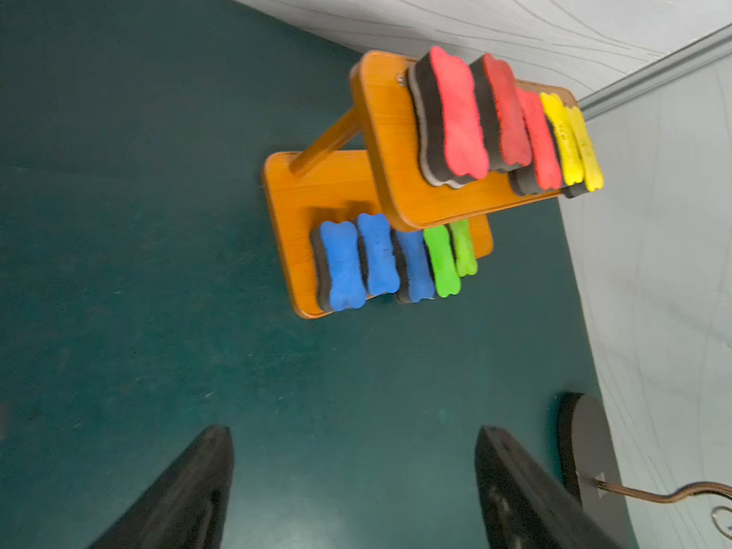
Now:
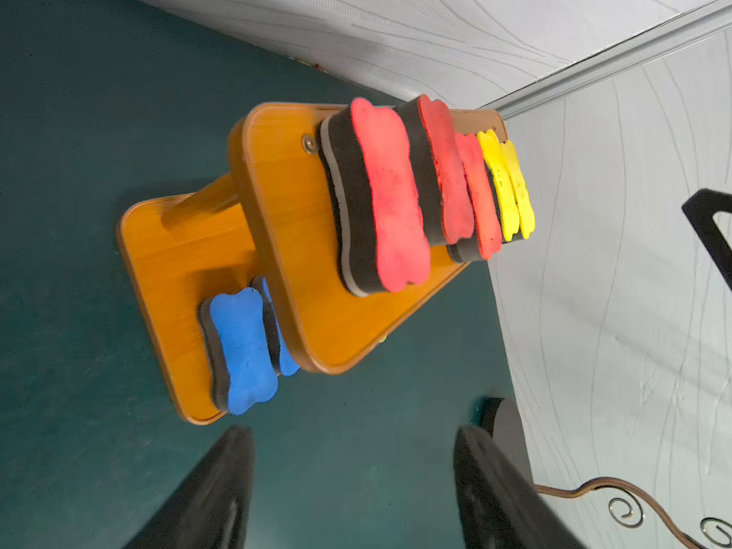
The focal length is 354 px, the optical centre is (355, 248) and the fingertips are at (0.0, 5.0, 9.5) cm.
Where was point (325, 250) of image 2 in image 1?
[410, 148]
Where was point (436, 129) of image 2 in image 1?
[497, 79]
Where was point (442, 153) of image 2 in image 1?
[502, 96]
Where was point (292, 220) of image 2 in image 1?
[389, 123]
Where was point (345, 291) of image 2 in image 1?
[424, 181]
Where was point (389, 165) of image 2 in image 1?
[457, 93]
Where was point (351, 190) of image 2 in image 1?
[428, 107]
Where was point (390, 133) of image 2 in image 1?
[459, 73]
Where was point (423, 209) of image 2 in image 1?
[483, 130]
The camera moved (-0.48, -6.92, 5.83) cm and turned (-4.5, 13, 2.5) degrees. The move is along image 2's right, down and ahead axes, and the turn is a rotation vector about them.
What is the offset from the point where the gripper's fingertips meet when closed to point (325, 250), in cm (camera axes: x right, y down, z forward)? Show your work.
In image 1: (410, 148)
Lens distortion: small
With the camera's turn undone = (410, 148) rotated by (4.5, -13, -2.5) degrees = (324, 117)
Shift in y = 117 − 250 = -133 px
Pixels from centre = 117 − 248 = -131 px
Depth = (focal length × move down − pixels from centre × move ahead) / shift = (354 × (-6.92) − (-131) × 5.83) / (-133) = (-2449.68 − (-763.73)) / (-133) = -1685.95 / (-133) = 12.7 cm
Right of the camera = (x − centre x) × depth / focal length = (325 − 355) × 12.7 / 354 = -1.1 cm
Down from the camera = (y − centre y) × depth / focal length = (250 − 248) × 12.7 / 354 = 0.1 cm
Offset = (right, down, depth) − fingertips = (-1.1, 0.1, 12.7) − (0.0, 5.0, 9.5) = (-1.1, -4.9, 3.2) cm
If I closed now, would that point be between the fingertips? no
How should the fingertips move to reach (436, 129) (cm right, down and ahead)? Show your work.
In image 1: (497, 79)
Lens distortion: small, but non-square pixels can throw off triangulation
Depth ≈ 17.2 cm
Right of the camera ≈ 3.9 cm
Down from the camera ≈ -5.4 cm
Offset = (right, down, depth) − fingertips = (3.9, -5.4, 17.2) − (0.0, 5.0, 9.5) = (3.9, -10.4, 7.7) cm
If I closed now, would that point be between the fingertips? no
